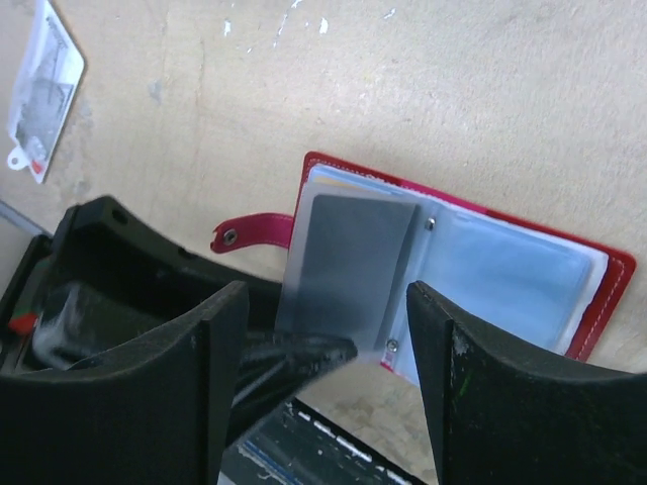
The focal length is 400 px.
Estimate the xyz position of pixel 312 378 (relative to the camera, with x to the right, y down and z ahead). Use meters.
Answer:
(-0.008, 0.059, 0.180)

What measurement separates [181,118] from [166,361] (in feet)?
0.80

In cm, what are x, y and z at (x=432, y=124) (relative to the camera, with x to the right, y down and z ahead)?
(4.7, -5.7, 18.2)

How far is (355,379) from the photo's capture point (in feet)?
0.79

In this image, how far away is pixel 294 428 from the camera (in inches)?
10.98

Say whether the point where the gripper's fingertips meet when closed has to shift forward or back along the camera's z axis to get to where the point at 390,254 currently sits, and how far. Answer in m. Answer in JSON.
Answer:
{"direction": "forward", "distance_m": 0.040}

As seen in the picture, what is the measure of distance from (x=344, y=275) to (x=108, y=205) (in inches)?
4.03

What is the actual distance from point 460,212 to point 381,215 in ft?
0.12

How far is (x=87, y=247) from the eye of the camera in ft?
0.50

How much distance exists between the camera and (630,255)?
150 millimetres

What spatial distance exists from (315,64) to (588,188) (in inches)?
5.61

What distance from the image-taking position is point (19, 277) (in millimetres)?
138

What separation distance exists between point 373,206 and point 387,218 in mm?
10

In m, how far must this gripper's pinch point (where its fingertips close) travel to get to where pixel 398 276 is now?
0.06

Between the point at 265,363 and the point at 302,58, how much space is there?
0.16 meters

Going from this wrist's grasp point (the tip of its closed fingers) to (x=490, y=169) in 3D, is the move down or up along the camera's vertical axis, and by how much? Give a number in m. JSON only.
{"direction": "up", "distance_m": 0.050}

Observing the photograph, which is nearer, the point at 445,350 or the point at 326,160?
the point at 445,350

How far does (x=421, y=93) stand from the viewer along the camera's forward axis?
0.18 meters

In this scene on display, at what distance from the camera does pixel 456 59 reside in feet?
0.56

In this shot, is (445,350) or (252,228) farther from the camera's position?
(252,228)

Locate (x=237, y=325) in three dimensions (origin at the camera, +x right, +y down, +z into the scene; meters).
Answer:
(-0.029, 0.025, 0.125)

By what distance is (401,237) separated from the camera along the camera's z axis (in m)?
0.19

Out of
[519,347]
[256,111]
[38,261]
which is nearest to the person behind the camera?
[519,347]

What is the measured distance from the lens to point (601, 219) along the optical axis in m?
0.15

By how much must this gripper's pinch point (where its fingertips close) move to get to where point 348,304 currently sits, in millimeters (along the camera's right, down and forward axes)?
(10, 11, 41)

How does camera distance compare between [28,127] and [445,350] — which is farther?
[28,127]

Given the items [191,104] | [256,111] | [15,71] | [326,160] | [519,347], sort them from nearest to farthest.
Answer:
[519,347], [326,160], [256,111], [191,104], [15,71]
